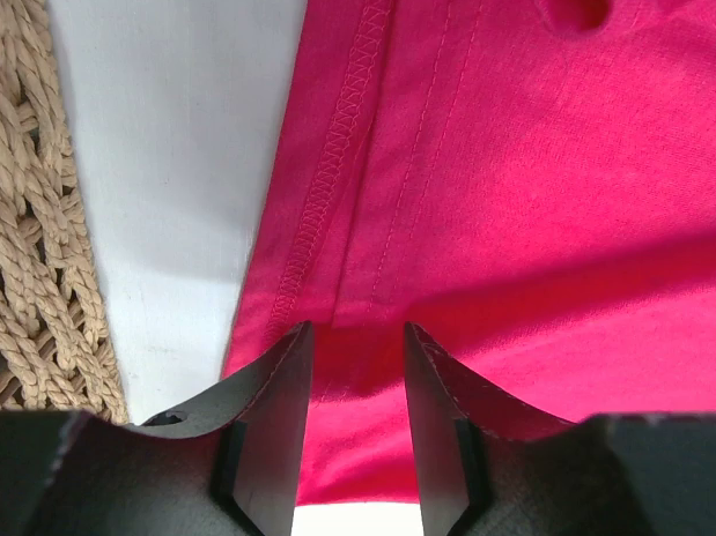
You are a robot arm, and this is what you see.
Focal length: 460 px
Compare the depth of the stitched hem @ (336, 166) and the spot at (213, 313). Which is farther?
the spot at (213, 313)

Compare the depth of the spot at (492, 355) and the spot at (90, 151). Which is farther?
the spot at (492, 355)

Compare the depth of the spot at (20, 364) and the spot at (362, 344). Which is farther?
the spot at (362, 344)

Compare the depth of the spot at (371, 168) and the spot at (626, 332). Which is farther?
the spot at (626, 332)

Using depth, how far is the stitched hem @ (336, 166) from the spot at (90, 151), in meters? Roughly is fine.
0.07 m

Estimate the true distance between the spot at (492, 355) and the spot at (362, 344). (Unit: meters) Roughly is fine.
0.05 m

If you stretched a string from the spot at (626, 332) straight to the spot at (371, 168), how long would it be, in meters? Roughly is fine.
0.11 m

